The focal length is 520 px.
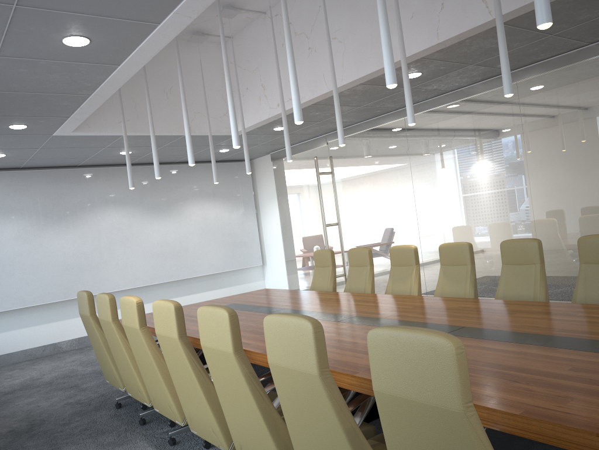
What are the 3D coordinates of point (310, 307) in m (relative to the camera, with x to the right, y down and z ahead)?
(0.12, 0.92, 5.83)

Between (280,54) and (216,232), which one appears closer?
(280,54)

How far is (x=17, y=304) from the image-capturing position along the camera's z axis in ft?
30.4

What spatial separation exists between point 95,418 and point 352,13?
5517 millimetres

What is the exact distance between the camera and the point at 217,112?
28.0 feet

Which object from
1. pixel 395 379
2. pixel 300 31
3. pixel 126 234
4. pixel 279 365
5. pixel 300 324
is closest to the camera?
pixel 395 379

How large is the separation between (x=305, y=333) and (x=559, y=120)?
5.56 metres

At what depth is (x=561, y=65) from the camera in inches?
253

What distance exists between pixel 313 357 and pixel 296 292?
4833 mm

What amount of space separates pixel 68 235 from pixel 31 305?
141 centimetres

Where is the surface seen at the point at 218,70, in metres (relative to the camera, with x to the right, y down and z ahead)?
(-1.35, -2.57, 8.62)

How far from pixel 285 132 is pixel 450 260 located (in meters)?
2.51

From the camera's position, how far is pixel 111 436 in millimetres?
5106

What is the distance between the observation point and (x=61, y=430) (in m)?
5.46

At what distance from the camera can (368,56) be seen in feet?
20.0

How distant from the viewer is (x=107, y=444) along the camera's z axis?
194 inches

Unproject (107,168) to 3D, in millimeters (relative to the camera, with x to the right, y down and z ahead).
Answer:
(-3844, -1129, 10378)

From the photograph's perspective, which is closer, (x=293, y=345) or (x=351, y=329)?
(x=293, y=345)

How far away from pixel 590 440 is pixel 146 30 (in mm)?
3917

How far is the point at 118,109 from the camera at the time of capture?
7.59m

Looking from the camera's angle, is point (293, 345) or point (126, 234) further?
point (126, 234)

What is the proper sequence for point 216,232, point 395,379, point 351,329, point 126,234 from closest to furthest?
point 395,379 → point 351,329 → point 126,234 → point 216,232

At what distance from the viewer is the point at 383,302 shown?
556 centimetres
